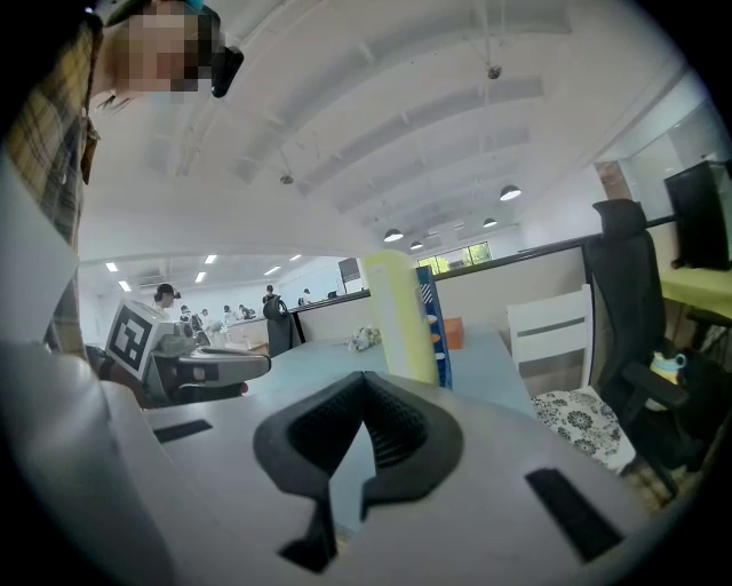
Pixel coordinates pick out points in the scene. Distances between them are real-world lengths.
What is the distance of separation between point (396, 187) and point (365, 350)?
14.689ft

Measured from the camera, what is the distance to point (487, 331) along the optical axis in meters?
0.610

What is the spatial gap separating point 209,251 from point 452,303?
339.6 centimetres

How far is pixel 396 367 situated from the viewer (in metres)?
0.207

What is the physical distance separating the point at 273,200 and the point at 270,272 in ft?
10.944

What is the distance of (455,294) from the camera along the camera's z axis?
2.463 ft

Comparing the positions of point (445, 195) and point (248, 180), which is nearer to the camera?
point (248, 180)

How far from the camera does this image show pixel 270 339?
1.338 meters

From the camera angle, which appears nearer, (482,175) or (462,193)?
(482,175)

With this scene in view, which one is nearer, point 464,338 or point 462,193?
point 464,338

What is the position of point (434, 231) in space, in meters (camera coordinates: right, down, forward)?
(2.459, -2.112, 5.965)

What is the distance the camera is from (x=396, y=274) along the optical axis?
202 millimetres

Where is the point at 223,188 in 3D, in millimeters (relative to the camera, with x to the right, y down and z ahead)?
(-2555, -1793, 2280)

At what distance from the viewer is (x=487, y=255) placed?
5.164 meters

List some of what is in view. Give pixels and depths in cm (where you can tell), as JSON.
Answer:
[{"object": "holder", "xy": [436, 321]}, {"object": "folder", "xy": [402, 314], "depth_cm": 20.2}]

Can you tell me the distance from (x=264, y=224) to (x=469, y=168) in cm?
496.4

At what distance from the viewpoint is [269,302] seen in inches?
50.41

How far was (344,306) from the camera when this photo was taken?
1058mm
